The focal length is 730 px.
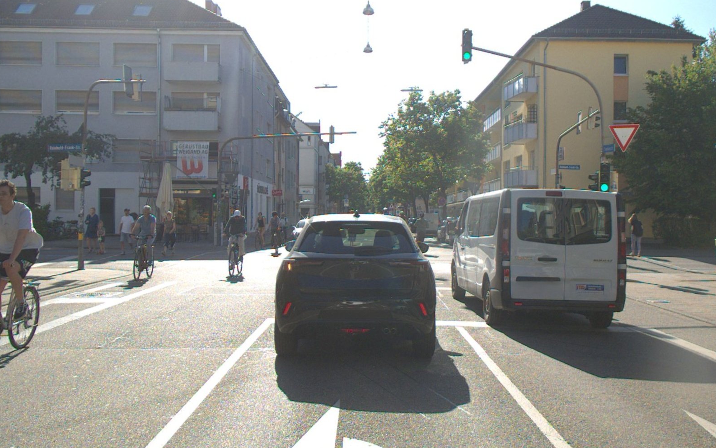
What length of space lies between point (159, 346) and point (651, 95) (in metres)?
42.3

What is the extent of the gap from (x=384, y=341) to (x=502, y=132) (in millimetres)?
50532

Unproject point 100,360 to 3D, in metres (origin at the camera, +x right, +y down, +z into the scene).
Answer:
(-2.72, 1.38, 7.84)

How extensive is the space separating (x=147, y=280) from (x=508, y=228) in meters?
10.7

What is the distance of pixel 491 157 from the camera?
6202 centimetres

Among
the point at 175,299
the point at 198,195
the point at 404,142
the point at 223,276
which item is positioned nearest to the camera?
the point at 175,299

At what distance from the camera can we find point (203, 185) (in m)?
44.8

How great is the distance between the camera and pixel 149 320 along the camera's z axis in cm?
1087

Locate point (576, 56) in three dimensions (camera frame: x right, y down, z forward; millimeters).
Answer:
(13526, -9900, 44666)

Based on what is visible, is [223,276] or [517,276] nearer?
[517,276]

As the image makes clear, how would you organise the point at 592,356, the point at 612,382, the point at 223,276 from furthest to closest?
the point at 223,276
the point at 592,356
the point at 612,382

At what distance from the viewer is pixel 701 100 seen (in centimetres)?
3785

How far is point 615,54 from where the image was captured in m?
44.9

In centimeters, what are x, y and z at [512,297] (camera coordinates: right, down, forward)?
(209, 95, 984)

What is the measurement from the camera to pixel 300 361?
769 cm

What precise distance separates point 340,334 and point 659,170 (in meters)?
33.2

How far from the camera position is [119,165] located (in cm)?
4490

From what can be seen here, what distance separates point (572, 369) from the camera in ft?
25.1

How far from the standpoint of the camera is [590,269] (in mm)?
9955

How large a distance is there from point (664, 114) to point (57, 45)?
35749mm

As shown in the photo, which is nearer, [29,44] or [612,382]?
[612,382]

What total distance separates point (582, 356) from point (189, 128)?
1502 inches
